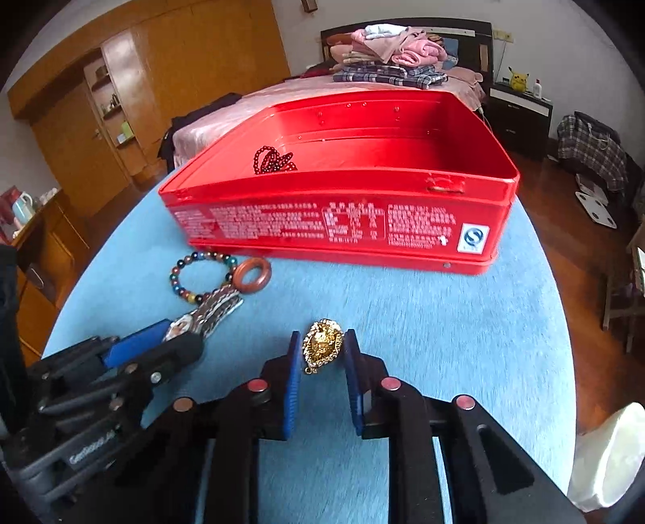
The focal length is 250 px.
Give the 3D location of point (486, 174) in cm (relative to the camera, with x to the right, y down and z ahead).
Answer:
(10.8, -6.6, 12.7)

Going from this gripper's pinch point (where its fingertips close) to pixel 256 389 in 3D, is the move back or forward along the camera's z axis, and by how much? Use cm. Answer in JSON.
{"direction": "back", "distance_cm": 5.4}

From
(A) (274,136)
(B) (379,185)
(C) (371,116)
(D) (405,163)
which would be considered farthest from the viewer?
(A) (274,136)

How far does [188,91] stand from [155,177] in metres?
1.151

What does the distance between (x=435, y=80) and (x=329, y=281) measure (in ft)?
4.333

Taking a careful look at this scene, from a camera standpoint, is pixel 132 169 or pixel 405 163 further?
pixel 132 169

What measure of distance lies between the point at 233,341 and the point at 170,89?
3.291 m

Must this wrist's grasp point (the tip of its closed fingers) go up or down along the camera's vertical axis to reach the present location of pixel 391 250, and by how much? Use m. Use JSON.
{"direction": "up", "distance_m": 0.051}

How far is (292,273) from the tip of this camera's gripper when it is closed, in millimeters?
56

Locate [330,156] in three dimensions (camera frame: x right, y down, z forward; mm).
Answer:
(9, -140, 271)

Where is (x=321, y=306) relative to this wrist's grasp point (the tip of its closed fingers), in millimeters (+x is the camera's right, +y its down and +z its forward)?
(-2, -18, 14)

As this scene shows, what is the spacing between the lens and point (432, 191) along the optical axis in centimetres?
10.1

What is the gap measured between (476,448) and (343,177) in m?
0.117

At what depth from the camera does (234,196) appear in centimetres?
13.8

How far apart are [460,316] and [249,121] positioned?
29.7 centimetres

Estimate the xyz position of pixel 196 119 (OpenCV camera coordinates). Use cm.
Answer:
(-88.3, -109.1, 132.3)

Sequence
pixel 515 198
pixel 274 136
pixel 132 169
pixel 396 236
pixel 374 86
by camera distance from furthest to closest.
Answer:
pixel 132 169 → pixel 374 86 → pixel 274 136 → pixel 515 198 → pixel 396 236

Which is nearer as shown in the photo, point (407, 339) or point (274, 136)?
point (407, 339)

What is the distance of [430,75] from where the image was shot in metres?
0.843

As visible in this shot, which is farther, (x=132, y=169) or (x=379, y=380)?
(x=132, y=169)

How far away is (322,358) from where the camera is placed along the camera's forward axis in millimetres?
119

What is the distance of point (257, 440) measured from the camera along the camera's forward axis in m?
0.058

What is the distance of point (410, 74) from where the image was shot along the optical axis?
0.843 m

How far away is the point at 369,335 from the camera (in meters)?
0.126

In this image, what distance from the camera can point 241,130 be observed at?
9.47 inches

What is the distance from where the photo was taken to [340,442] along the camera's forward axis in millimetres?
94
